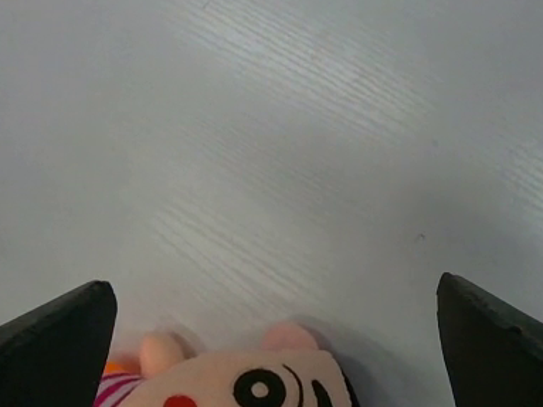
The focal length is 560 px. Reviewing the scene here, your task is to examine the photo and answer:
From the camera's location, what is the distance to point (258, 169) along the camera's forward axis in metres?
0.292

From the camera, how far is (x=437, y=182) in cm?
25.8

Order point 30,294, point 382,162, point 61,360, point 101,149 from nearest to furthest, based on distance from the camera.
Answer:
1. point 61,360
2. point 382,162
3. point 101,149
4. point 30,294

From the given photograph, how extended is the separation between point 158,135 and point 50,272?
0.366 feet

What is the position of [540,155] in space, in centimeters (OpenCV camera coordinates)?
(11.8, -2.1, 24.1)

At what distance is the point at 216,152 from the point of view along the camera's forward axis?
0.989ft

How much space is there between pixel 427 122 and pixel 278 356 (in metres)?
0.127

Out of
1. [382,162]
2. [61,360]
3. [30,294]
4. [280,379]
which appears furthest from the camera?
[30,294]

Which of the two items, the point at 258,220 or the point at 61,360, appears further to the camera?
the point at 258,220

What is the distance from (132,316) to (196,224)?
68 mm

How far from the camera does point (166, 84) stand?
12.33 inches

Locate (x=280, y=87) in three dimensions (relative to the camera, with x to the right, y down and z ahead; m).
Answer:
(0.005, -0.059, 0.288)

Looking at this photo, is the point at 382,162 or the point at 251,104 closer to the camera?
the point at 382,162

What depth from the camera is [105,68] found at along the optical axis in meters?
0.329

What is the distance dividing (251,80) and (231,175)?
50 mm

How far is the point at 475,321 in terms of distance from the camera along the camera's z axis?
4.52 inches

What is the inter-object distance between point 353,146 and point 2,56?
0.235m

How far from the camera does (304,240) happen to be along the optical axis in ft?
0.928

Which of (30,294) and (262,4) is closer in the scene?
(262,4)

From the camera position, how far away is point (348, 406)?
0.240 m

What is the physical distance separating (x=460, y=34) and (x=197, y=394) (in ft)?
0.641

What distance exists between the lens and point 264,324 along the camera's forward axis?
11.47 inches

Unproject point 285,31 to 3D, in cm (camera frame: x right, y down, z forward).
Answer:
(0.7, -8.7, 28.6)
